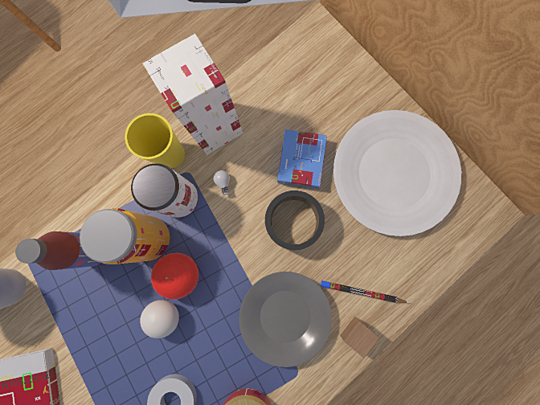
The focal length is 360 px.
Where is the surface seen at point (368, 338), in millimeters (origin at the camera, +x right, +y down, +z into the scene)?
(151, 208, 540)

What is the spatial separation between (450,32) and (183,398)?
658mm

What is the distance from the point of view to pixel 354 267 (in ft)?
1.94

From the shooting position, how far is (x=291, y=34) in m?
0.65

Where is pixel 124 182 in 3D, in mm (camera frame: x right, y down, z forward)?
(-247, -34, 623)

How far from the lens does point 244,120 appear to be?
63.0 cm

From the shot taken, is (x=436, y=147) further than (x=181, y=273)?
Yes

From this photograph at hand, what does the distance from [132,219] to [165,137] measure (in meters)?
0.18

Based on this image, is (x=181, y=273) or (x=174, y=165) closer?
(x=181, y=273)

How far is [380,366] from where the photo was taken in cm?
121.3

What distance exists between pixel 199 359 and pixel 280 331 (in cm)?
13.7

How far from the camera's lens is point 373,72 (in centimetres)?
63.3

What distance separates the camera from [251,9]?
139.3 centimetres

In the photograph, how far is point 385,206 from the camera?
0.60 meters

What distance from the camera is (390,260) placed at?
591 millimetres

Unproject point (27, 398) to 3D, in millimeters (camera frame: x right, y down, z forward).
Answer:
(-369, 300, 564)

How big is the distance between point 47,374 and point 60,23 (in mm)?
1351

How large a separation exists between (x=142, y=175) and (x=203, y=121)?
0.11 meters

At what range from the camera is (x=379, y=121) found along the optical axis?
607 millimetres

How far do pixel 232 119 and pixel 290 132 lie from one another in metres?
0.10
